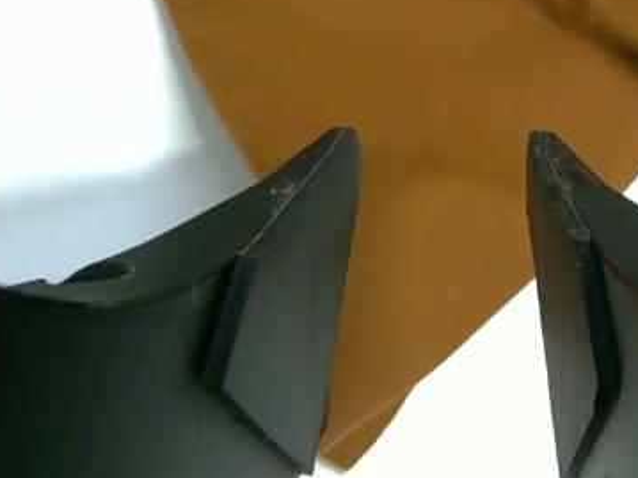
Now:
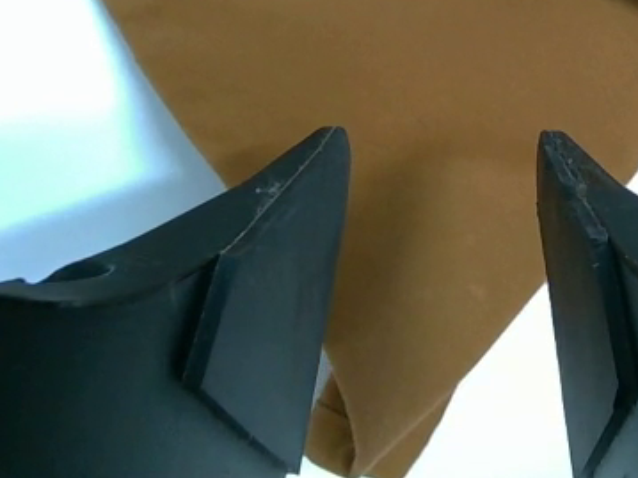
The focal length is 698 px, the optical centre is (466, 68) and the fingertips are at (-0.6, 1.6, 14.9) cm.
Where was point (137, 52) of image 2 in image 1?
[185, 40]
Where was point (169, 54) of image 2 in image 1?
[212, 45]
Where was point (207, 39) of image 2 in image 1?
[249, 35]
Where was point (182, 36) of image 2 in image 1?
[225, 31]
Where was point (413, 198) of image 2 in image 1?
[410, 205]
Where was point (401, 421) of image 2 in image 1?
[370, 404]
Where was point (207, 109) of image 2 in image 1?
[240, 99]
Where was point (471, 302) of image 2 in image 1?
[446, 305]
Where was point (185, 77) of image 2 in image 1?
[224, 68]
